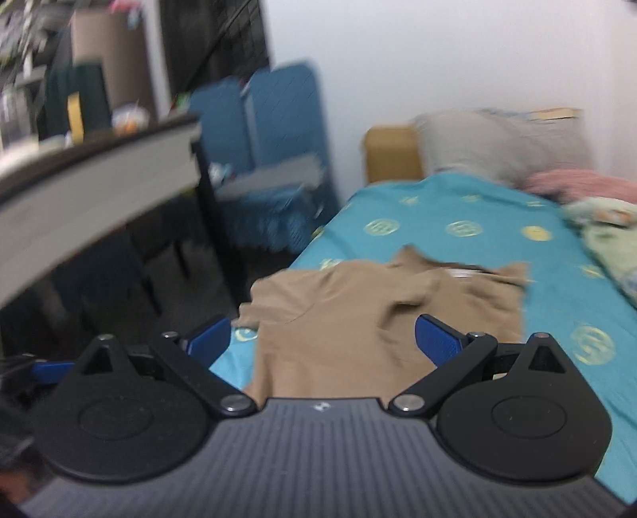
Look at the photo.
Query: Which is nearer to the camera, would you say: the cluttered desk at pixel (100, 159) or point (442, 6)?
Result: the cluttered desk at pixel (100, 159)
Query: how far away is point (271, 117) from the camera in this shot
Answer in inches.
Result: about 49.5 in
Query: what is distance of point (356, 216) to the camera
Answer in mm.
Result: about 764 mm
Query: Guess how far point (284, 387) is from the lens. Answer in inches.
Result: about 12.9 in
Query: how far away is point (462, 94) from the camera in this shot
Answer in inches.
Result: about 37.0 in
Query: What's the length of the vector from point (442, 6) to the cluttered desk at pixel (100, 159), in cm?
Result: about 123.5 cm
